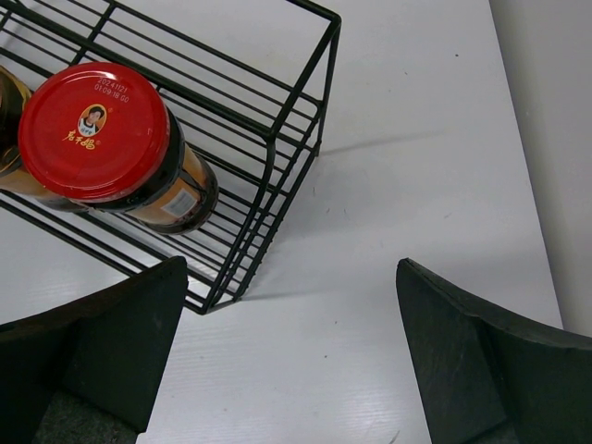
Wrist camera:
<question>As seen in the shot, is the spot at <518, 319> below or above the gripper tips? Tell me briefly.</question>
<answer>In the shot, the spot at <518, 319> is below the gripper tips.</answer>
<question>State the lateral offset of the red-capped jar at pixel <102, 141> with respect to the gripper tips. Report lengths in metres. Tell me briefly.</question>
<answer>Maybe 0.085 meters to the left.</answer>
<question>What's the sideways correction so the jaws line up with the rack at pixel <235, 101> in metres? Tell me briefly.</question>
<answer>About 0.082 meters to the left, I think.</answer>
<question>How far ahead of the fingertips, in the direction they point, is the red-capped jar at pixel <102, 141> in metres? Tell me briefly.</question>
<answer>Close to 0.048 meters.</answer>
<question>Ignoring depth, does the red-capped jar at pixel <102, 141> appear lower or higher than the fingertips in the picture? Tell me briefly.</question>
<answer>In the picture, the red-capped jar at pixel <102, 141> appears higher than the fingertips.</answer>
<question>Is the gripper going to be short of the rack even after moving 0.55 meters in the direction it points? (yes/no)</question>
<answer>no</answer>
